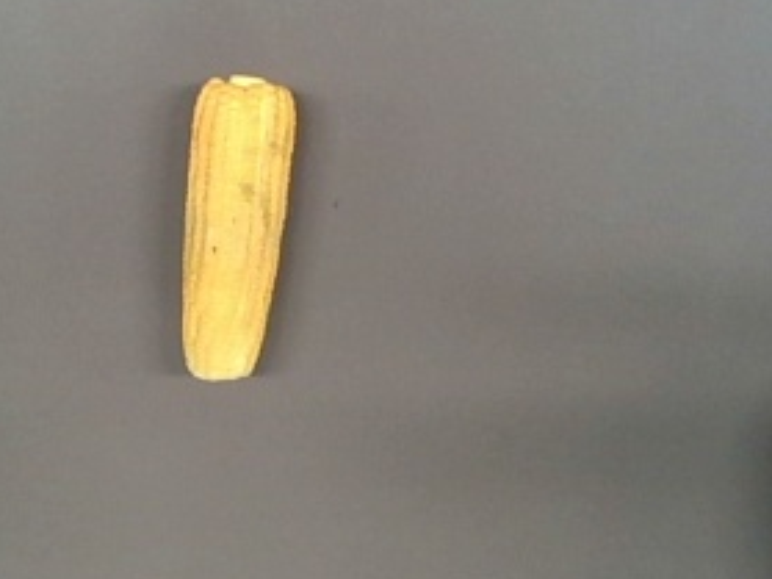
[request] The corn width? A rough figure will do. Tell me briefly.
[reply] Around 2 inches across.
